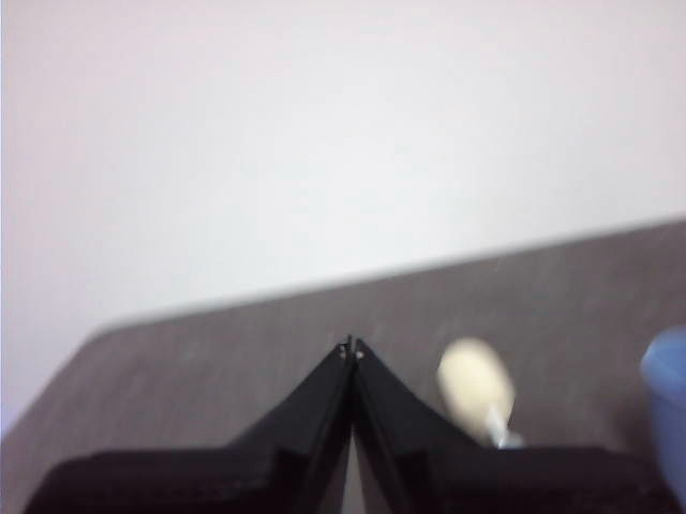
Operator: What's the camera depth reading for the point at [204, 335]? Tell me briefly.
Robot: 69.6 cm.
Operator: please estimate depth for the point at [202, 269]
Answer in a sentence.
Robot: I'd estimate 75.2 cm.
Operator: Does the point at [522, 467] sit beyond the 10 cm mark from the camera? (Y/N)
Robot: N
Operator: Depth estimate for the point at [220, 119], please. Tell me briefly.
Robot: 68.0 cm or so.
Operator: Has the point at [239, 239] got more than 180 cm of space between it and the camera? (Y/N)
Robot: N
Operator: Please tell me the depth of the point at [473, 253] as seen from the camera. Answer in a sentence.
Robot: Its depth is about 78.7 cm.
